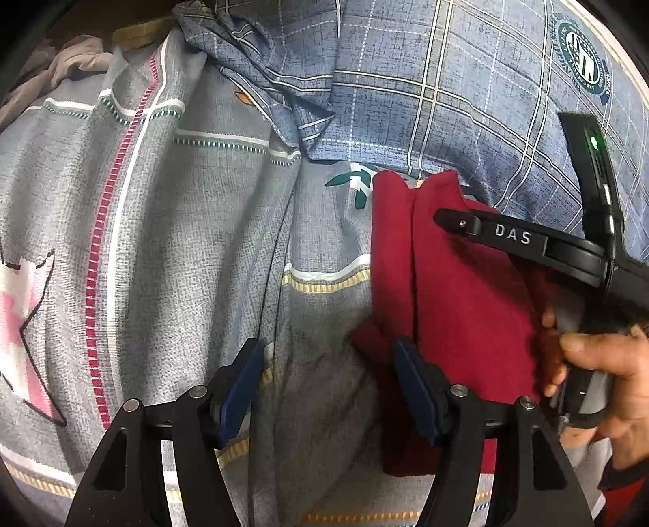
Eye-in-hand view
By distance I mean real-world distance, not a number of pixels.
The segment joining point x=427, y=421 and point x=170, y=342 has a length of 133 mm.
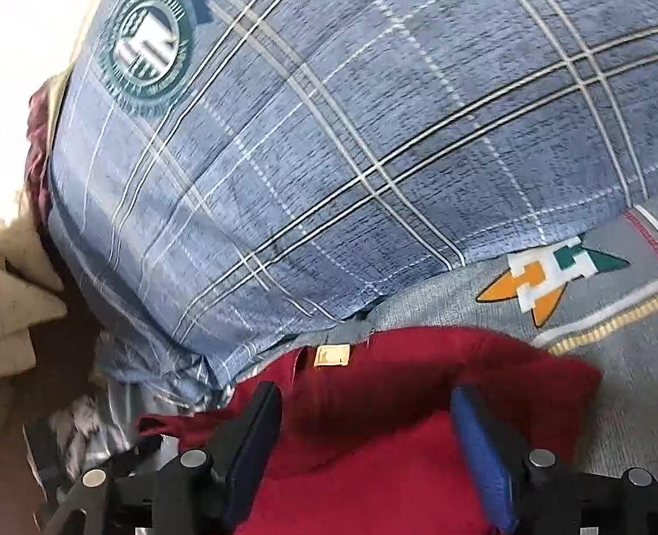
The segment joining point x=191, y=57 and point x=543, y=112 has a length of 262 mm.
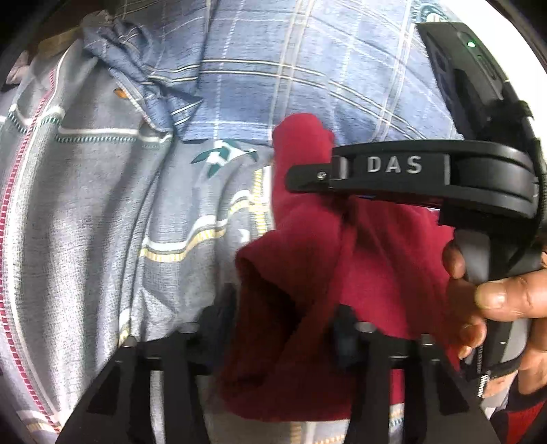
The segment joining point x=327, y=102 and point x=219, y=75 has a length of 153 mm.
